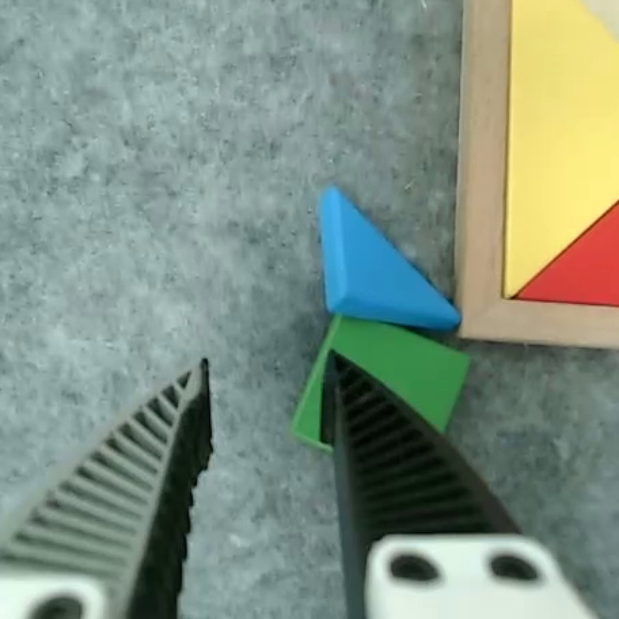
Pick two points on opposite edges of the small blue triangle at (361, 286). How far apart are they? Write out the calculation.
Real size: about 2.2 cm
Edge pixels: (335, 312), (397, 252)
Apparent size = sqrt((397 - 335)^2 + (312 - 252)^2) = 86 px
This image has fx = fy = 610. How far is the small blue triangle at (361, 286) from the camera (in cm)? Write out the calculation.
Depth = focal length * real size / apparent size = 610 * 2.2 / 86 = 15.6 cm
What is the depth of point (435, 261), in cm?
16.5
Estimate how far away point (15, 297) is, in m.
0.163
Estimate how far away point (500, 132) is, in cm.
15.9
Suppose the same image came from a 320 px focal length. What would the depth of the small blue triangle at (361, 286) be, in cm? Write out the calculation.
Depth = focal length * real size / apparent size = 320 * 2.2 / 86 = 8.2 cm
